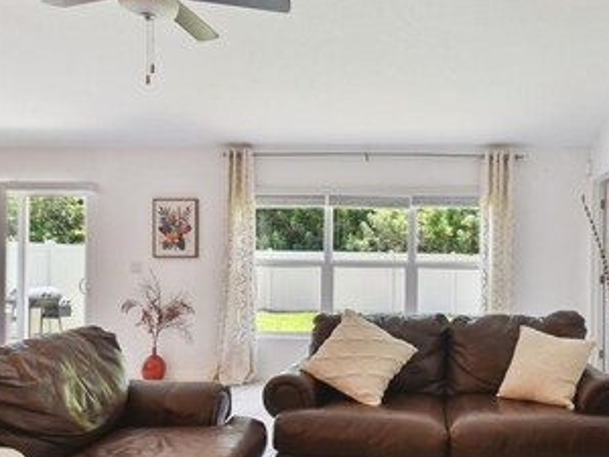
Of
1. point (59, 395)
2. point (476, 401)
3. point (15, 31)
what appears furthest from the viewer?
point (15, 31)

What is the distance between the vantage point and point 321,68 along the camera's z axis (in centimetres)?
447

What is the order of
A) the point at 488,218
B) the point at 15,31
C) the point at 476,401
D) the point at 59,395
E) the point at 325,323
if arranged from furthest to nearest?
the point at 488,218 → the point at 15,31 → the point at 325,323 → the point at 476,401 → the point at 59,395

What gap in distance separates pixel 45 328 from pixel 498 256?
199 inches

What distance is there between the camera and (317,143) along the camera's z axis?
6.06 metres

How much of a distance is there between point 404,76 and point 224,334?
126 inches

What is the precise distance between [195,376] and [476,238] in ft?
10.6

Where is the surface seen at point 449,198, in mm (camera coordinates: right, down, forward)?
(1495, -307, 5873)

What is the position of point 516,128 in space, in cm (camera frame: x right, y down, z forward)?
(195, -91, 521)

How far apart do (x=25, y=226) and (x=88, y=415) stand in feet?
16.4

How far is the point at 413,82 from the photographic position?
4.51 metres

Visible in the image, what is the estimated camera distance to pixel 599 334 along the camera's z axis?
4.98 meters

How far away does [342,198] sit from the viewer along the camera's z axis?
618cm

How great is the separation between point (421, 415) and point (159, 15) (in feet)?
7.15

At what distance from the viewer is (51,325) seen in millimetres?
7203

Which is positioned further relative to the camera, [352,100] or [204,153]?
[204,153]

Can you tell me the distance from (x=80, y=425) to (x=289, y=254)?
394 centimetres

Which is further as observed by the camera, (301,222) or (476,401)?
(301,222)

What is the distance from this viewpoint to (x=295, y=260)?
20.7ft

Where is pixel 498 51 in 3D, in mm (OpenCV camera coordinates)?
(1328, -1192, 3940)

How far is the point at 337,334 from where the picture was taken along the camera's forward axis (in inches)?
131

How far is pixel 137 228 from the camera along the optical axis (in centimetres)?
662
